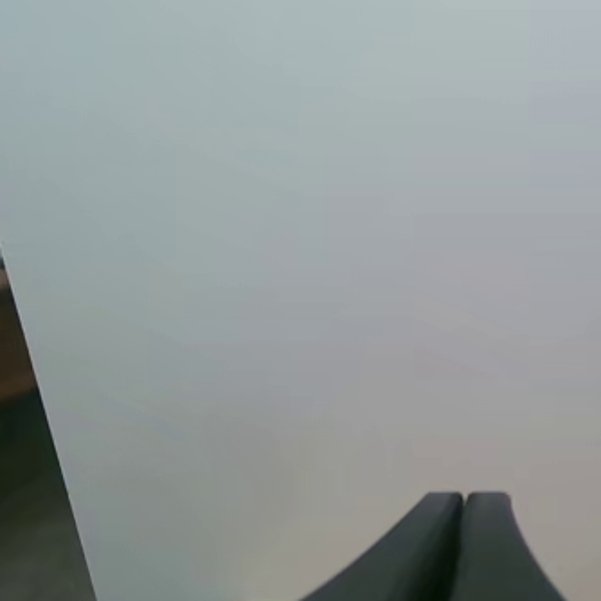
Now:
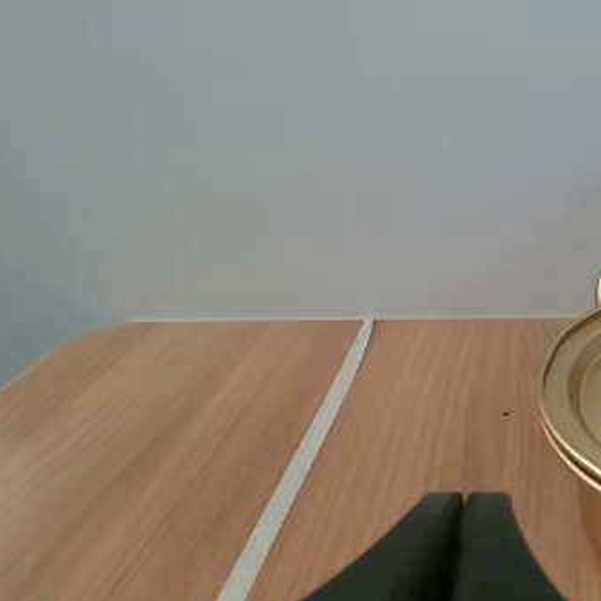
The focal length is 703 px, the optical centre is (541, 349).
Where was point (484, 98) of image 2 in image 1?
[547, 464]
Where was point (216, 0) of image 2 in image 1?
[359, 392]
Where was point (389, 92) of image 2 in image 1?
[476, 457]
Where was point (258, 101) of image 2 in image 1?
[378, 456]
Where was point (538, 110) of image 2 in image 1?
[587, 475]
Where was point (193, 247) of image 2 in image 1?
[310, 552]
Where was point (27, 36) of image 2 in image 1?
[221, 406]
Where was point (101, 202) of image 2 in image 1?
[246, 515]
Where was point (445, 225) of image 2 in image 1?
hidden
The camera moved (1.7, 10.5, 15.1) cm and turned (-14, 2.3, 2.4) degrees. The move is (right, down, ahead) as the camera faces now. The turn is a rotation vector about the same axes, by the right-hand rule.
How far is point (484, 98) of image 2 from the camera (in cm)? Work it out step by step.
Match in image 1: (547, 464)
Lens distortion: small
Without the rotation = (547, 464) rotated by (14, -2.3, -2.4) degrees = (520, 291)
Disparity in y = 291 - 98 = 193 px
Pixels from centre = 291 - 349 = -58 px
Depth = (focal length · move down - pixels from centre · move ahead) / disparity = (703 · 10.5 - (-58) · 15.1) / 193 = (7381.5 - (-875.8)) / 193 = 8257.3 / 193 = 42.8 cm
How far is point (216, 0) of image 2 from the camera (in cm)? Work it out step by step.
Match in image 1: (359, 392)
Lens distortion: small
Without the rotation = (359, 392) rotated by (14, -2.3, -2.4) degrees = (324, 227)
Disparity in y = 227 - 0 = 227 px
Pixels from centre = 227 - 349 = -122 px
Depth = (focal length · move down - pixels from centre · move ahead) / disparity = (703 · 10.5 - (-122) · 15.1) / 227 = (7381.5 - (-1842.2)) / 227 = 9223.7 / 227 = 40.6 cm
